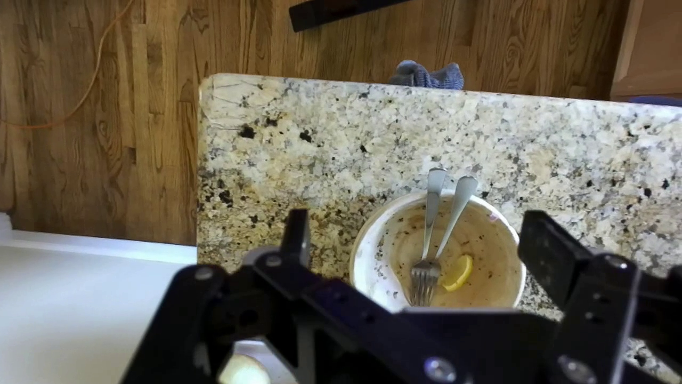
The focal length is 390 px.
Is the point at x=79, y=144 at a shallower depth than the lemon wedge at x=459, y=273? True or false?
false

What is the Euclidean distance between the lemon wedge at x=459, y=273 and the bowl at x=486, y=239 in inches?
2.3 inches

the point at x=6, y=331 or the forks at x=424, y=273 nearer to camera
the forks at x=424, y=273

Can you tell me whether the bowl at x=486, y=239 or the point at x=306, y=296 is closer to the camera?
the point at x=306, y=296

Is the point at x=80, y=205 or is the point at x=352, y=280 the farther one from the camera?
the point at x=80, y=205

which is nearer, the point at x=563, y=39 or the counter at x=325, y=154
the counter at x=325, y=154

